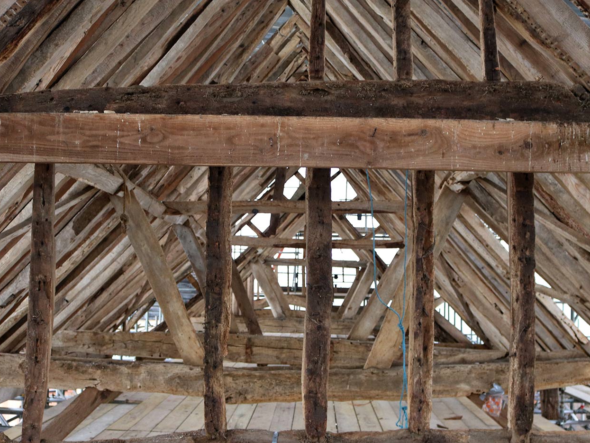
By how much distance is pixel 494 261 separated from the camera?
5661mm

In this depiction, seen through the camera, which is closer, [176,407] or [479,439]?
[479,439]

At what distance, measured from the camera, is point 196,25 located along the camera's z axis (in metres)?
4.89

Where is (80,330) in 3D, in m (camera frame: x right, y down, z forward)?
(-2.27, 1.16, 7.31)

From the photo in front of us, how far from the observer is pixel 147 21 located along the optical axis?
416 centimetres

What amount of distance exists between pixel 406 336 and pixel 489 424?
3.08 metres

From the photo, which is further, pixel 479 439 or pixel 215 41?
pixel 215 41

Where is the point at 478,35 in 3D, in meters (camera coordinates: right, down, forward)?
(1.08, -1.09, 3.94)

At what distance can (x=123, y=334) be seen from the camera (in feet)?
23.2

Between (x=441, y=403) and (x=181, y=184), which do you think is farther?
(x=441, y=403)

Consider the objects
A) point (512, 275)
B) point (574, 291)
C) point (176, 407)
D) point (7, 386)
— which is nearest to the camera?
point (512, 275)

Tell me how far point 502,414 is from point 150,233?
5156 mm

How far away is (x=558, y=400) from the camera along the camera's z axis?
8.56 meters

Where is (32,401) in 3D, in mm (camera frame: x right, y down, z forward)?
(-1354, 931, 3580)

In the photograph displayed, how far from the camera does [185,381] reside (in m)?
5.82

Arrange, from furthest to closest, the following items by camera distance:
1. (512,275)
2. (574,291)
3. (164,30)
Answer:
(574,291) > (164,30) > (512,275)

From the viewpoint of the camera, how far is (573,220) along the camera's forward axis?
4.25 metres

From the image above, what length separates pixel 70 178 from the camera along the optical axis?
15.6 ft

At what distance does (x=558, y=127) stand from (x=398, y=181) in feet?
12.0

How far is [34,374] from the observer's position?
141 inches

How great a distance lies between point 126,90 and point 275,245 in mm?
5032

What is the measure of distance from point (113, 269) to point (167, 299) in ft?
7.30

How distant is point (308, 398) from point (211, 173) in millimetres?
1279
